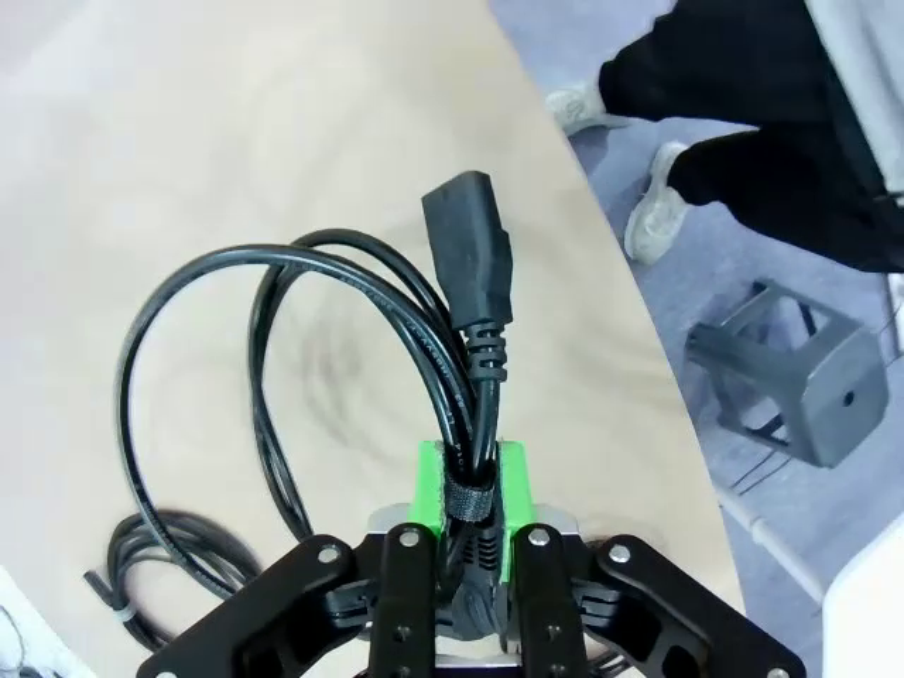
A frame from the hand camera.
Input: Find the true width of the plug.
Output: Approximately 2.3 cm.
